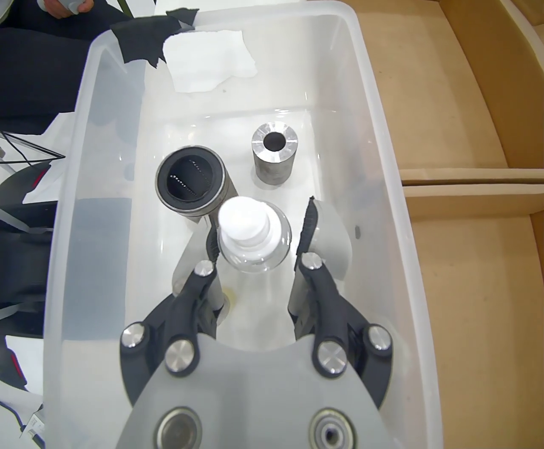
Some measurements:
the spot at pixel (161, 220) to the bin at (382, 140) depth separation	4 in.
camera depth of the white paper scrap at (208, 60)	7 in.
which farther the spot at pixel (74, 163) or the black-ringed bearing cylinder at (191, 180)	The black-ringed bearing cylinder at (191, 180).
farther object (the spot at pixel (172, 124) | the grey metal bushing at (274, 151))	The spot at pixel (172, 124).
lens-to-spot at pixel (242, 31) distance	6 in.
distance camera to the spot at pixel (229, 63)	7 in.
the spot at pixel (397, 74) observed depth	9 in.
